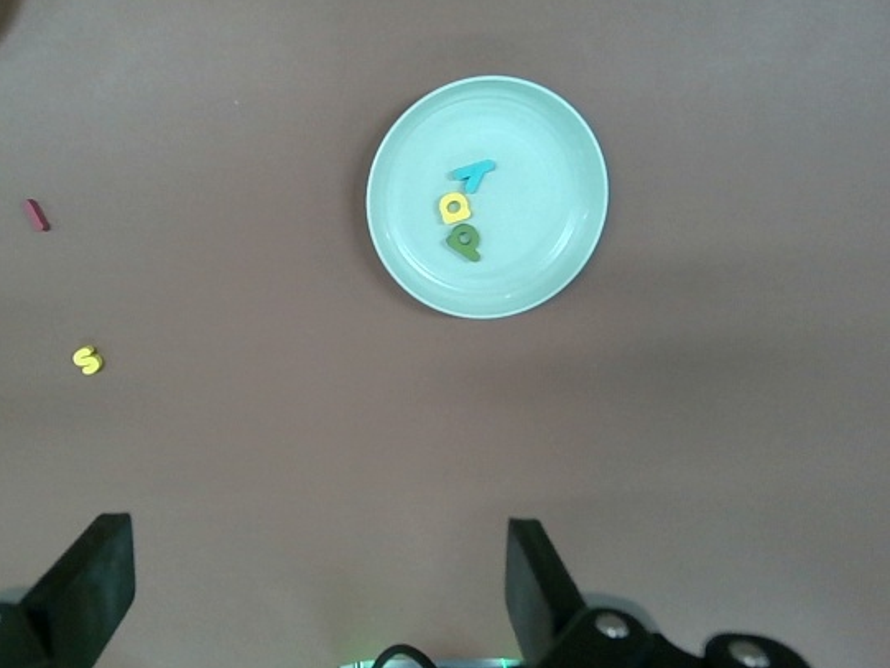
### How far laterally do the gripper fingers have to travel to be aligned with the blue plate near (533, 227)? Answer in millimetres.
right by 158 mm

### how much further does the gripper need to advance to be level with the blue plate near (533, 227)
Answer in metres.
around 0.396 m

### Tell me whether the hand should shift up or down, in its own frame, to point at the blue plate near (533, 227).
up

